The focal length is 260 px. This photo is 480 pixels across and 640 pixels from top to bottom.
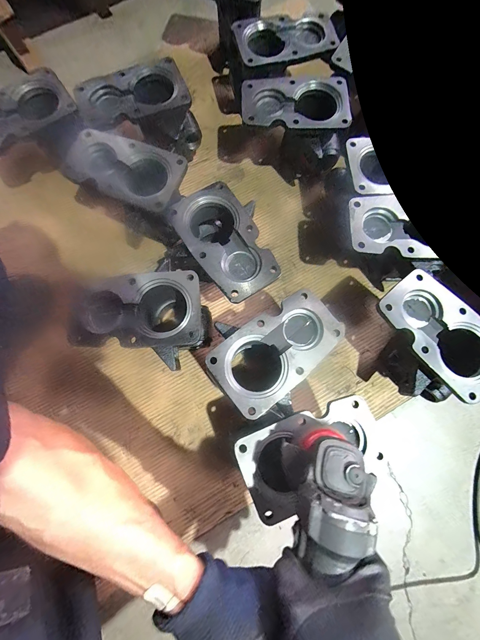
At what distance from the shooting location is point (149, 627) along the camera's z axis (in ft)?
1.322

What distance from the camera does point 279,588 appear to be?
0.220 m

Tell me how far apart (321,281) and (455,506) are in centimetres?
45.5

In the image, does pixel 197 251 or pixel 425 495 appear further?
pixel 425 495

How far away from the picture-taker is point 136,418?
1.513ft

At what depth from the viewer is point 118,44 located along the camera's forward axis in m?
0.706

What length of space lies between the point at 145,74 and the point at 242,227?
328mm

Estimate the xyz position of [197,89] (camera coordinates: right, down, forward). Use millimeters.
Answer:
(-99, -532, 596)

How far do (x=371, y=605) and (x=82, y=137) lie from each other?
0.682 meters

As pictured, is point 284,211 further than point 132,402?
Yes

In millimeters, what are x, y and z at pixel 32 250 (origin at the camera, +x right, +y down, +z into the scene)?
(-418, -140, 522)

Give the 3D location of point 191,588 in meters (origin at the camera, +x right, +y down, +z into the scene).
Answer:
(-0.040, 0.225, 0.216)

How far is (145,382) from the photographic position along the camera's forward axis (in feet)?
1.557

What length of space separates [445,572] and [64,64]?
1383 millimetres

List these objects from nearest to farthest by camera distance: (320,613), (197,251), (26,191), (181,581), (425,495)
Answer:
(320,613)
(181,581)
(197,251)
(425,495)
(26,191)

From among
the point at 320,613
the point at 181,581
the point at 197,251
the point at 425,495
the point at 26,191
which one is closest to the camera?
the point at 320,613

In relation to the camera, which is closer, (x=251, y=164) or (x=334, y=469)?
(x=334, y=469)

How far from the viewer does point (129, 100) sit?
445 mm

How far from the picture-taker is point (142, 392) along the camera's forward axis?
47.1 cm

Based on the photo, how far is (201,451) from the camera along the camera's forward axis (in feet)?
1.489

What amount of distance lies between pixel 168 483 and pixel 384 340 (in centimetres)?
47.1

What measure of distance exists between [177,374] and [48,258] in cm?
35.9

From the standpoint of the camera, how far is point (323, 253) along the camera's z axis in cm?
53.3
